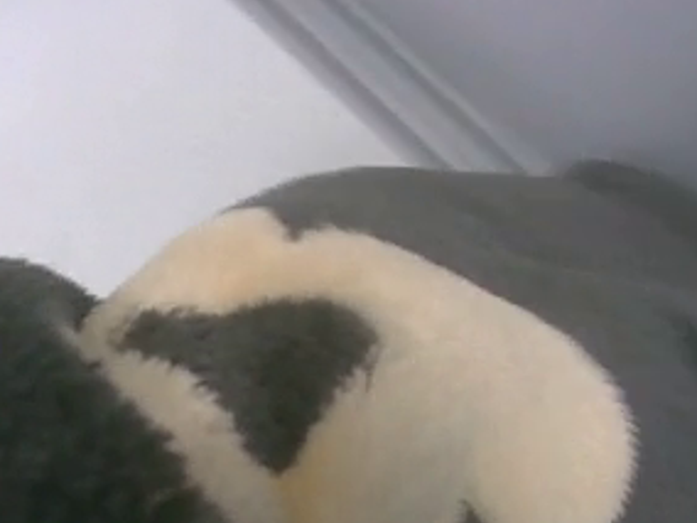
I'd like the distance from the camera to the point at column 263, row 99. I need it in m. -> 0.614 metres
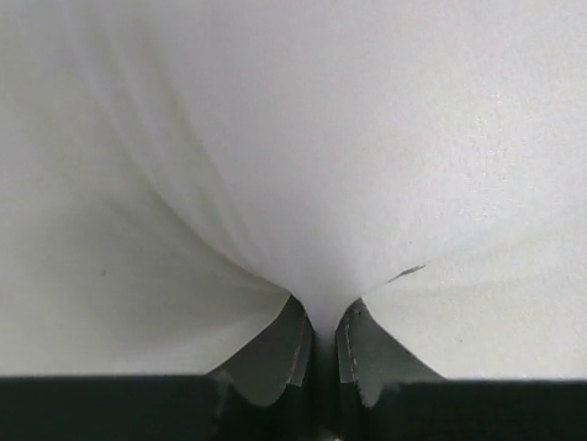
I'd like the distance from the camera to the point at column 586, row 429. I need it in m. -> 0.030 metres
